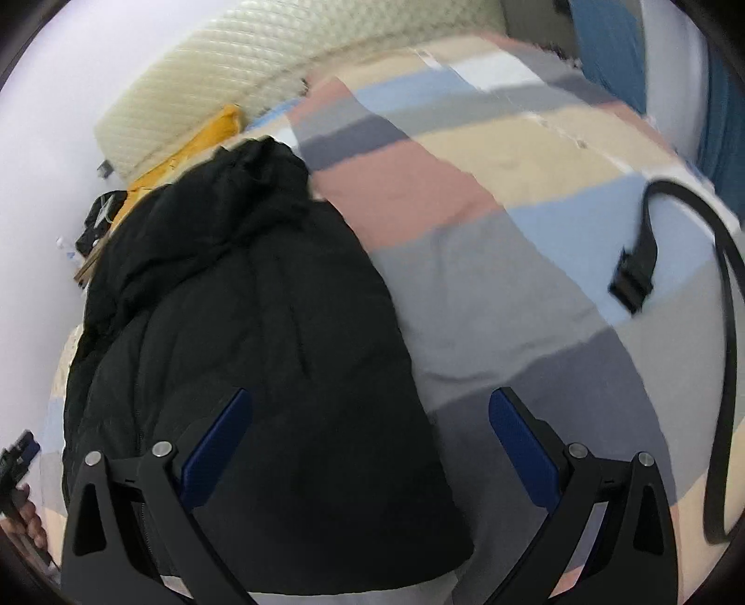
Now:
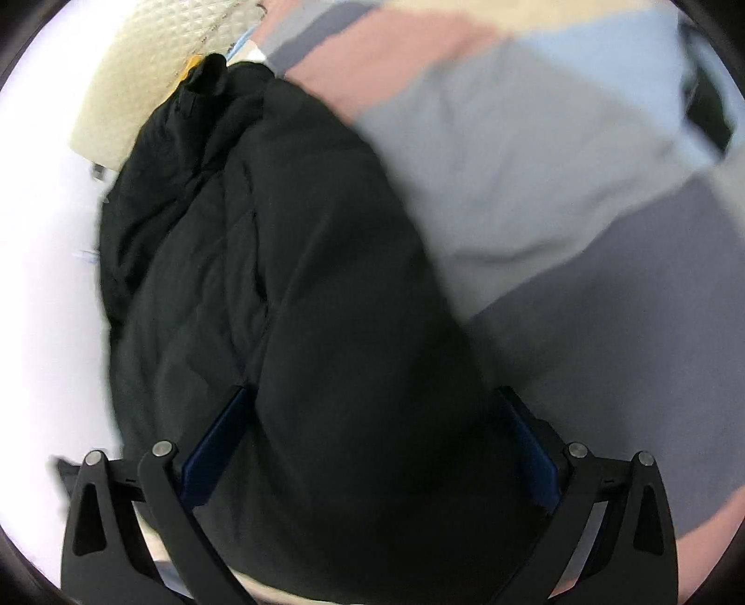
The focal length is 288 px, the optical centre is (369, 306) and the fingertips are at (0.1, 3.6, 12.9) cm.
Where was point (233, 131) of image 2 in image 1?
[269, 222]
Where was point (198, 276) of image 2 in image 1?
[233, 340]
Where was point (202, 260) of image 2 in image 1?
[236, 330]
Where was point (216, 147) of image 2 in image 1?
[250, 228]
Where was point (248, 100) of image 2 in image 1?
[291, 202]
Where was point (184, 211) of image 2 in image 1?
[201, 270]
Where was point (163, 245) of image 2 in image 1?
[175, 291]
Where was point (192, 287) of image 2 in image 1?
[224, 346]
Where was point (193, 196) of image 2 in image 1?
[215, 261]
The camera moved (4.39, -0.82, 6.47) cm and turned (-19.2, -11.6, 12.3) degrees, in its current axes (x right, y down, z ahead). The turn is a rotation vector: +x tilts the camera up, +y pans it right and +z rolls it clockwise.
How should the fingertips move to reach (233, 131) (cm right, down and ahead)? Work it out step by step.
In image 1: (269, 222)
Lens distortion: too large to triangulate
Depth by eye ≈ 20.5 cm
Right of the camera ≈ -12.5 cm
Down from the camera ≈ -16.0 cm
Offset = (right, down, depth) − fingertips = (-12.5, -16.0, 20.5) − (0.1, 3.6, 12.9) = (-12.6, -19.6, 7.6) cm
Between the fingers? no
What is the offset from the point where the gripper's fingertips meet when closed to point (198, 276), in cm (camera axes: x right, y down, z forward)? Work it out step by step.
In image 1: (233, 340)
Lens distortion: too large to triangulate
Depth by eye ≈ 16.2 cm
Right of the camera ≈ -11.1 cm
Down from the camera ≈ -2.0 cm
Offset = (right, down, depth) − fingertips = (-11.1, -2.0, 16.2) − (0.1, 3.6, 12.9) = (-11.2, -5.6, 3.3) cm
Between the fingers? no
